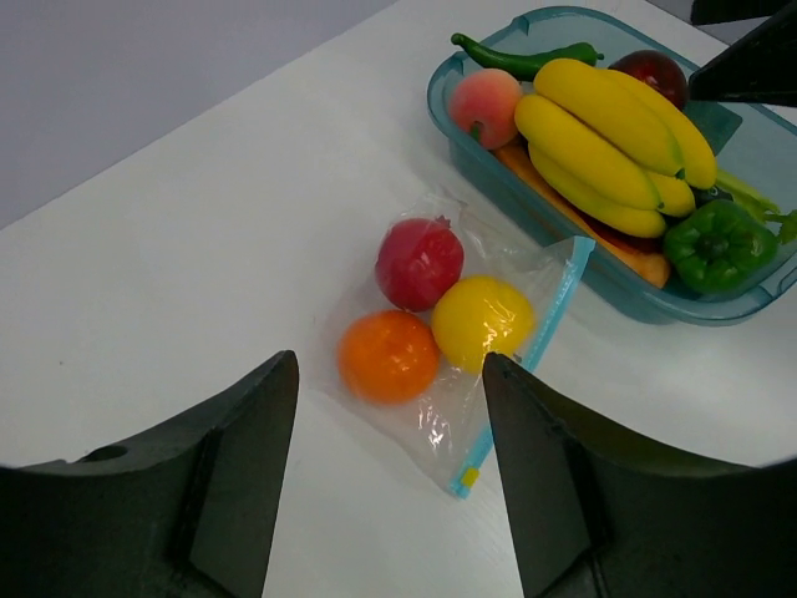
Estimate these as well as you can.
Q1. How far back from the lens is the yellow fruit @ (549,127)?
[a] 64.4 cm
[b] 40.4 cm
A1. [b] 40.4 cm

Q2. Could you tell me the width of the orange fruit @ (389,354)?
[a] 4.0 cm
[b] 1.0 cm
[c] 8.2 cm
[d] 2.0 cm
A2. [c] 8.2 cm

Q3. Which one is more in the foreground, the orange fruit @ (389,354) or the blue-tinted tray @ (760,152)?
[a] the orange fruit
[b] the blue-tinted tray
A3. [a] the orange fruit

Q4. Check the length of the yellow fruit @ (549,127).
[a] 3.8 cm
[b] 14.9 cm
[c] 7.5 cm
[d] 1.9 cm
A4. [b] 14.9 cm

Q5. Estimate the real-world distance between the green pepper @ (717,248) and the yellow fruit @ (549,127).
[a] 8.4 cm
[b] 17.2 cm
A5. [b] 17.2 cm

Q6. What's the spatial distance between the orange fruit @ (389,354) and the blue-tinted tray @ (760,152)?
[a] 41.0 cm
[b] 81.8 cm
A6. [a] 41.0 cm

